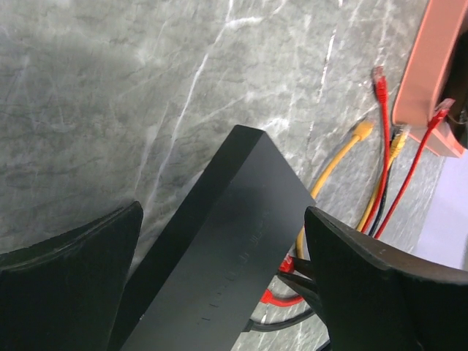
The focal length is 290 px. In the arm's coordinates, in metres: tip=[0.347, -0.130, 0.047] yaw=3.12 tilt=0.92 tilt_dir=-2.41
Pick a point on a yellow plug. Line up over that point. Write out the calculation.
Yellow plug: pixel (363, 131)
Going straight down, the gripper lands at: (203, 203)
Offset right in the image ≈ 0.201 m
Offset up in the image ≈ 0.021 m
Image right, in the arm's axes = (cos(yaw), sin(yaw)) = (cos(3.12), sin(3.12)) = (-1.000, 0.022)
Image up, in the arm's axes = (-sin(yaw), cos(yaw)) = (-0.022, -1.000)
Move = offset right × image right + offset up × image up = 0.201 × (-1.000, 0.022) + 0.021 × (-0.022, -1.000) = (-0.201, -0.017) m
Target = tip + move = (0.347, -0.130) + (-0.201, -0.017) = (0.146, -0.147) m
Length of the move = √((-0.201)² + (-0.017)²) = 0.202 m
Lined up before moving (within 0.02 m)? 0.202 ≥ 0.02, so no
